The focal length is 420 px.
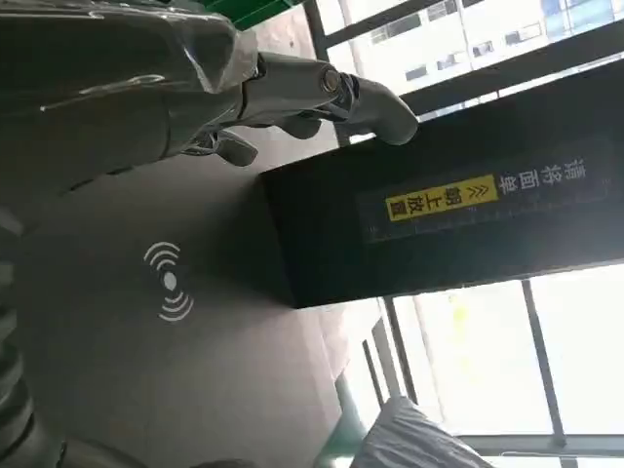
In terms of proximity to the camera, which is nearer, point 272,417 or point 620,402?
point 272,417

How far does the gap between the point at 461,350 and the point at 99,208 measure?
253.2 centimetres

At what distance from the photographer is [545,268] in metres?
0.332

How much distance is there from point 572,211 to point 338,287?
20.8 centimetres

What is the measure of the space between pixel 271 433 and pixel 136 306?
0.179 m

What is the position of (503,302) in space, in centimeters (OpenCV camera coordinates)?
(106.8, 38.4, 231.6)

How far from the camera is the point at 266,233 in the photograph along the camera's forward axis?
41.4cm

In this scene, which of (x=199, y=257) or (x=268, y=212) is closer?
(x=199, y=257)

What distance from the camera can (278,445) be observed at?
0.362 metres

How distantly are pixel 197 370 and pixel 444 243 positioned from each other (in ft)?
0.736

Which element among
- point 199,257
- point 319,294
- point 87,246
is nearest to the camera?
point 87,246

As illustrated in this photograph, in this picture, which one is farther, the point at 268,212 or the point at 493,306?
the point at 493,306

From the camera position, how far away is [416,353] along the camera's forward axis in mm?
2581

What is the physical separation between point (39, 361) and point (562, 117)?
371 mm

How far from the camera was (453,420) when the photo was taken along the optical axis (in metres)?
2.530

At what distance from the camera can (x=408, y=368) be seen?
259.2 centimetres

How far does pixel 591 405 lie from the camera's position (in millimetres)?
2172

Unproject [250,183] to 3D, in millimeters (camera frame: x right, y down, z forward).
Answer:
(-60, -49, 408)

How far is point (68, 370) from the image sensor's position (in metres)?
0.203

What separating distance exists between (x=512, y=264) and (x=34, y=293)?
0.328 m

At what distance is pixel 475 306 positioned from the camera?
2.387 meters

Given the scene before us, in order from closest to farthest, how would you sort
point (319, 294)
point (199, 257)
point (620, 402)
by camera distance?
point (199, 257) < point (319, 294) < point (620, 402)

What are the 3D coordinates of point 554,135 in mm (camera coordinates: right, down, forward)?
(187, -76, 319)
